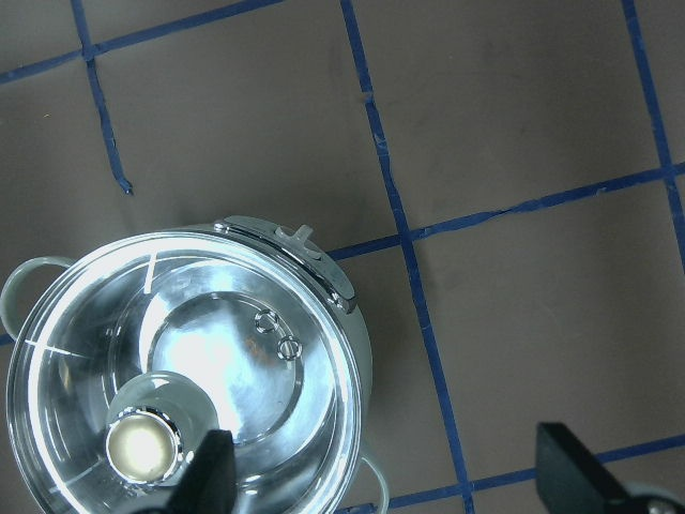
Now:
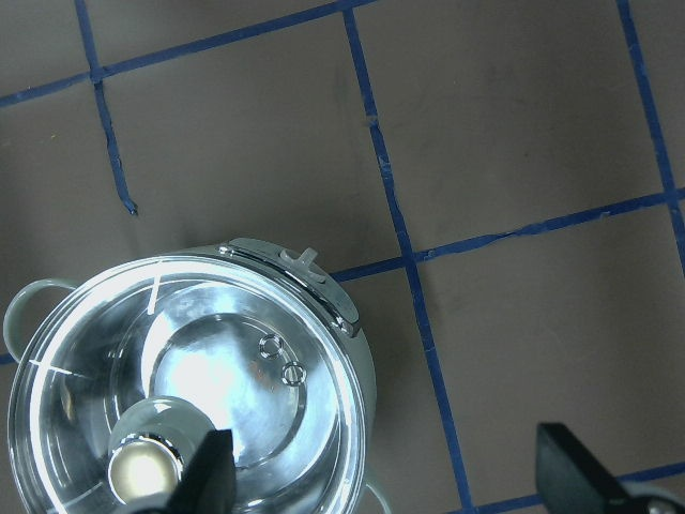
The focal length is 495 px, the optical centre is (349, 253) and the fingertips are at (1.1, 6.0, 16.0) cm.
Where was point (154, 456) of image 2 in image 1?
[151, 429]
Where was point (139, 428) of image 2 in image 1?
[136, 402]
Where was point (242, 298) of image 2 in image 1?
[238, 276]
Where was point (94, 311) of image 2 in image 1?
[90, 288]
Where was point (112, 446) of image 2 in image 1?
[110, 420]
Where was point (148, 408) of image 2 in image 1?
[145, 383]
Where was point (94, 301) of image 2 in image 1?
[90, 278]
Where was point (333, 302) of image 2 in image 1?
[329, 279]
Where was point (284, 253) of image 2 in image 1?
[279, 230]
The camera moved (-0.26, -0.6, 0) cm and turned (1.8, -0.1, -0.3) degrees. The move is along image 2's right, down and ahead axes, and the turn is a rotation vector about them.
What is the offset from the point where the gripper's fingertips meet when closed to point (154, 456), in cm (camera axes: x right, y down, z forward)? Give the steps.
In image 1: (151, 429)
Lens distortion: small, but there's too little parallax to triangulate reliably
Depth by eye ≈ 26.7 cm
Right of the camera = (x − centre x) × depth / focal length = (154 − 349) × 26.7 / 495 = -10.5 cm
Down from the camera = (y − centre y) × depth / focal length = (456 − 253) × 26.7 / 495 = 10.9 cm
Offset = (right, down, depth) − fingertips = (-10.5, 10.9, 26.7) − (1.1, 6.0, 16.0) = (-11.6, 4.9, 10.7) cm
Would the fingertips close on that exact spot? no
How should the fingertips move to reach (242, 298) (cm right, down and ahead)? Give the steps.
In image 1: (238, 276)
Lens distortion: small
With the camera's turn undone = (238, 276) rotated by (-1.8, 0.1, 0.3) degrees = (239, 291)
Shift in y = 291 − 298 = -7 px, too small to triangulate
Depth by eye ≈ 40.4 cm
Right of the camera = (x − centre x) × depth / focal length = (242 − 349) × 40.4 / 495 = -8.7 cm
Down from the camera = (y − centre y) × depth / focal length = (298 − 253) × 40.4 / 495 = 3.7 cm
Offset = (right, down, depth) − fingertips = (-8.7, 3.7, 40.4) − (1.1, 6.0, 16.0) = (-9.8, -2.3, 24.4) cm
Would the fingertips close on that exact spot? no
